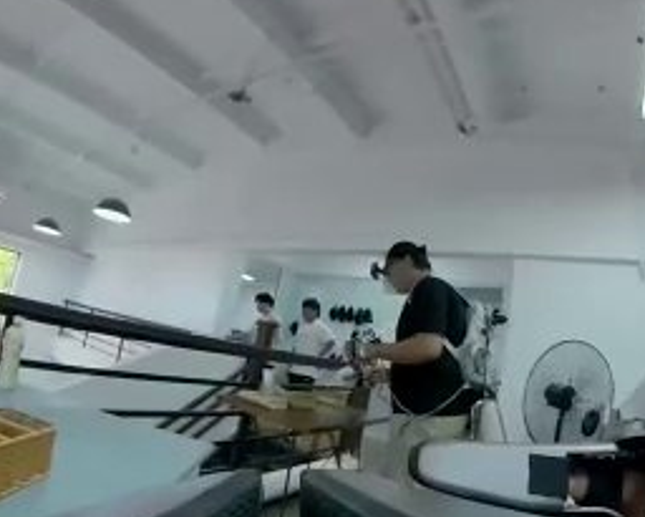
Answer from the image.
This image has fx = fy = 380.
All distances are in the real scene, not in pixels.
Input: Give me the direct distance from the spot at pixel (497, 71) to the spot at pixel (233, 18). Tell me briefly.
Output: Straight line: 2.36 m.
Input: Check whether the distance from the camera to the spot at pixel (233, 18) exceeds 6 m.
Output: Nope
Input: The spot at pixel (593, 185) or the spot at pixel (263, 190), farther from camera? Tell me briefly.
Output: The spot at pixel (263, 190) is further away.
